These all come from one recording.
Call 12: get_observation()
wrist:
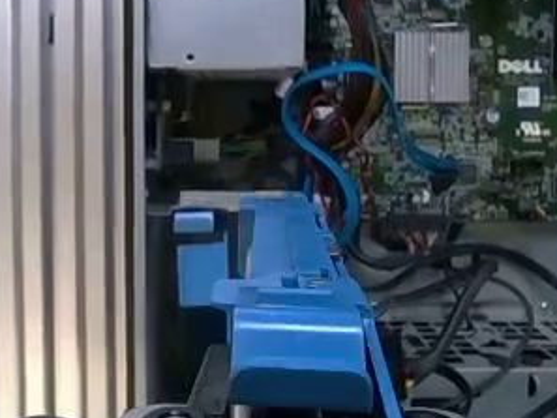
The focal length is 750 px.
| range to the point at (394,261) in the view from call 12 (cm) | 44.8 |
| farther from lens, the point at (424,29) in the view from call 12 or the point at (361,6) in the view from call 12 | point at (424,29) in the view from call 12 |
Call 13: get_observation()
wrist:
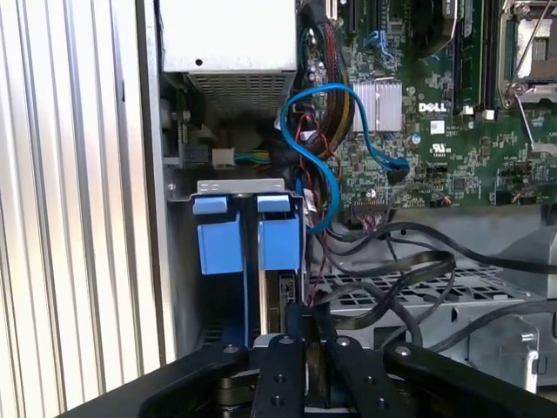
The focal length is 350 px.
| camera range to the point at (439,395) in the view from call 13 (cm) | 9.1 |
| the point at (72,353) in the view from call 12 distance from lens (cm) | 46.4 |
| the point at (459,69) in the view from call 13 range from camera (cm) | 30.6 |
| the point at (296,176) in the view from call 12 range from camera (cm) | 39.8 |
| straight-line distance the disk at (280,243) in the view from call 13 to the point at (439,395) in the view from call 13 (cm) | 10.2 |
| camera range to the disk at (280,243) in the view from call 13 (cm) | 17.9 |
